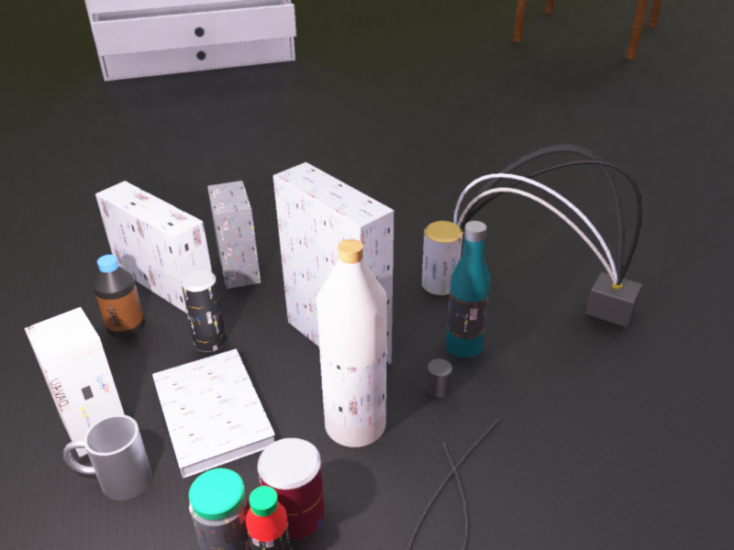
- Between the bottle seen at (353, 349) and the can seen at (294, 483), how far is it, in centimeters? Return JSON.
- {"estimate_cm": 17.4}
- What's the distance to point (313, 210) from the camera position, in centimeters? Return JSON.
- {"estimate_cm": 96.5}
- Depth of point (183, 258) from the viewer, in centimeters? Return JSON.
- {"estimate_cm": 113.6}
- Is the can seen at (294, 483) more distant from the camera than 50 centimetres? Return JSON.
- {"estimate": true}
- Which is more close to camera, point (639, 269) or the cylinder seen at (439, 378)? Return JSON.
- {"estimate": "cylinder seen at (439, 378)"}
